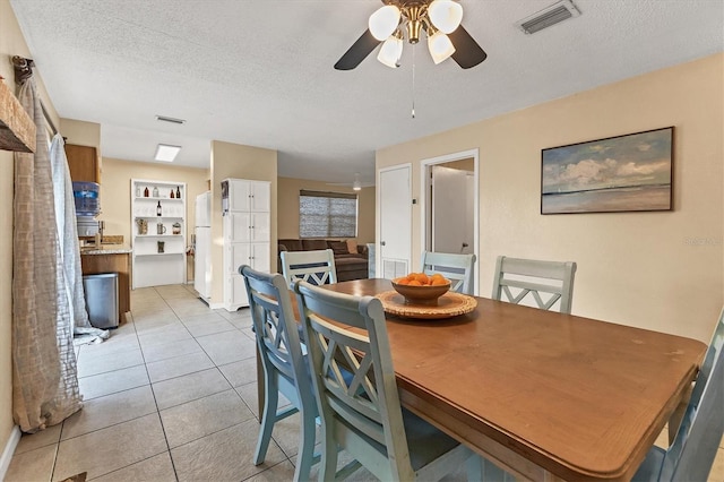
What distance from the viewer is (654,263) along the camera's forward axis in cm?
254

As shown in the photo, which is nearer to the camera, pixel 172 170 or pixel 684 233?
pixel 684 233

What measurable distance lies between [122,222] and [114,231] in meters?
0.20

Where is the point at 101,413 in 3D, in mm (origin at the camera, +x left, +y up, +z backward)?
(1638, -1084, -2061)

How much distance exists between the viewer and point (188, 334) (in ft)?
11.7

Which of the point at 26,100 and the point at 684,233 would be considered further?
the point at 684,233

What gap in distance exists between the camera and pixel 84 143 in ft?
12.4

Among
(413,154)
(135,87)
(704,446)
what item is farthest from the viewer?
(413,154)

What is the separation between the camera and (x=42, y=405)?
1904mm

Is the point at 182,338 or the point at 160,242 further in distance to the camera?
the point at 160,242

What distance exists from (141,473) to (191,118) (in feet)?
10.9

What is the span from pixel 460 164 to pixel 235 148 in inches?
140

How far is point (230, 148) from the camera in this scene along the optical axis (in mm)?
4680

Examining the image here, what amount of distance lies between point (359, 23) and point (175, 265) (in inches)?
244

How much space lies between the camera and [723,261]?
7.39 ft

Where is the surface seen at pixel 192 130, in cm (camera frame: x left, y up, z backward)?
(211, 137, -409)

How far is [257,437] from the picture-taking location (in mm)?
1843

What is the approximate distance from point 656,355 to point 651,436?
0.49 meters

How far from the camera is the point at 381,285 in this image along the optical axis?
2203 millimetres

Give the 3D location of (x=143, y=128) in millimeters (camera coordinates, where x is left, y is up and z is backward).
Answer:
(2680, 1378, -4016)

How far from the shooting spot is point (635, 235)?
263 cm

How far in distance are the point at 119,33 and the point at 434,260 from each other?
8.23 feet

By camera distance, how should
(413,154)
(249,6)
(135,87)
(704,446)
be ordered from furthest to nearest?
(413,154) > (135,87) > (249,6) > (704,446)
